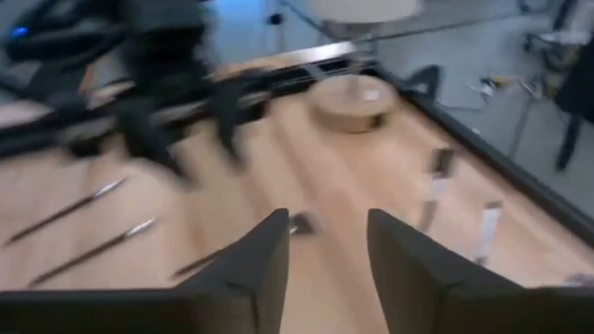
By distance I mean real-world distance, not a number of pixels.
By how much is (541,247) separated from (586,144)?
1.914 meters

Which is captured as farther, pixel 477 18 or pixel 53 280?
pixel 477 18

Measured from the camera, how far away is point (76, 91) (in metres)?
0.580

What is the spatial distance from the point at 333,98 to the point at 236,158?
313 millimetres

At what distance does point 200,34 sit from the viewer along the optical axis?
253 mm

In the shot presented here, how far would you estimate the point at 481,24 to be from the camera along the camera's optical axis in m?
3.128

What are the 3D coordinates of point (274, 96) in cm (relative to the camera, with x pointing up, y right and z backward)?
(13.0, -4.1, -59.9)

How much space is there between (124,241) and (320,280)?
22.5 cm

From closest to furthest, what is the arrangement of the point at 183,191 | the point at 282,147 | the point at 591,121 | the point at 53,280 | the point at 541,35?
the point at 53,280 → the point at 183,191 → the point at 282,147 → the point at 591,121 → the point at 541,35

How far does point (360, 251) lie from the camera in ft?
1.160

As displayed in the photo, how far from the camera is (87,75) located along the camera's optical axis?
0.665m

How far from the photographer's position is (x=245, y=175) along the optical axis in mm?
448

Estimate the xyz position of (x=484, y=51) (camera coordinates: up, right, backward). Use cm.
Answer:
(95.6, 155.9, -266.9)

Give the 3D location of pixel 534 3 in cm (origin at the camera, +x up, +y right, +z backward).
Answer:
(173.0, 250.9, -338.8)

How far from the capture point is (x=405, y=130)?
0.514 meters

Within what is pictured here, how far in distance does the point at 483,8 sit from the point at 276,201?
4044 millimetres

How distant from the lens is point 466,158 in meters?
0.459

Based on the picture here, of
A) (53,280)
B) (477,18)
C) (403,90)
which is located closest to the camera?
(53,280)

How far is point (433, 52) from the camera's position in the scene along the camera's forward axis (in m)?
2.689

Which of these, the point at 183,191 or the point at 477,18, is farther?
the point at 477,18

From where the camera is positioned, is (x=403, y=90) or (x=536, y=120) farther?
(x=536, y=120)

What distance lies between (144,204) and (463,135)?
450 millimetres

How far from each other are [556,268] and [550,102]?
2260mm
